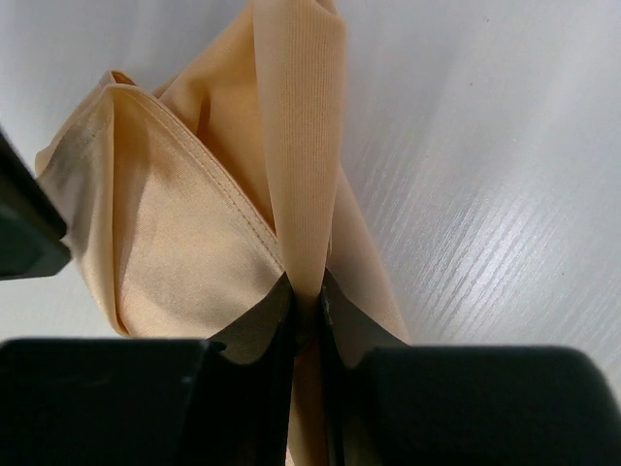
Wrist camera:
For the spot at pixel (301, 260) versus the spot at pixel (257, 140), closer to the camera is the spot at pixel (301, 260).
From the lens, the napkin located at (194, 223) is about fifteen centimetres away.
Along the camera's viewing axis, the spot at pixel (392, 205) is fourteen centimetres out.
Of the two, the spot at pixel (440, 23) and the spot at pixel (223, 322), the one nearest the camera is the spot at pixel (440, 23).
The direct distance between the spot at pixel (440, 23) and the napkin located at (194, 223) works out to twelve centimetres.
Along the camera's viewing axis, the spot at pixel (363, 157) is fourteen centimetres out.
